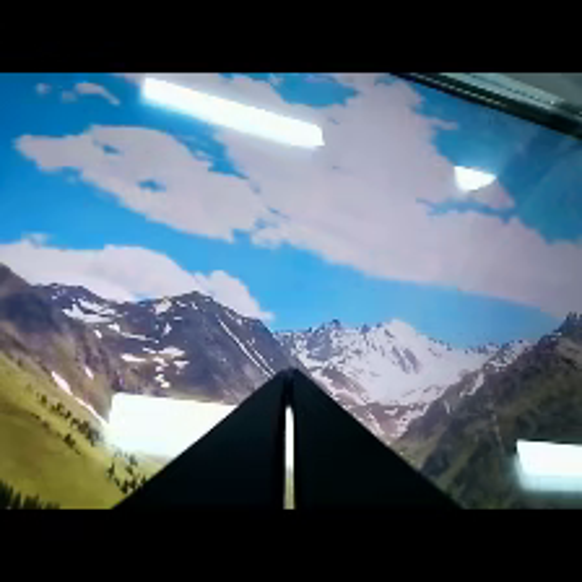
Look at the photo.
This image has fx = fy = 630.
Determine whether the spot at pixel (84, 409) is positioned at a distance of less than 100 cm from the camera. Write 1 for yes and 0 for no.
1

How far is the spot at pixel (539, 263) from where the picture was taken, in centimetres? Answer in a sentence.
The spot at pixel (539, 263) has a depth from the camera of 85.2 cm.

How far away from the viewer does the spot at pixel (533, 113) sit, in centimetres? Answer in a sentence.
The distance between the lens and the spot at pixel (533, 113) is 106.8 cm.

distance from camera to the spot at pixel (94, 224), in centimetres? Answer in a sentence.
In this image, the depth of the spot at pixel (94, 224) is roughly 61.9 cm.

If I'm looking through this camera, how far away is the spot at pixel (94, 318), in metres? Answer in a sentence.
The spot at pixel (94, 318) has a depth from the camera of 0.566 m.

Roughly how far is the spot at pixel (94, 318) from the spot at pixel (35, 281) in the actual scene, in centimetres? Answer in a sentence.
In the real scene, the spot at pixel (94, 318) and the spot at pixel (35, 281) are separated by 6.3 cm, point to point.

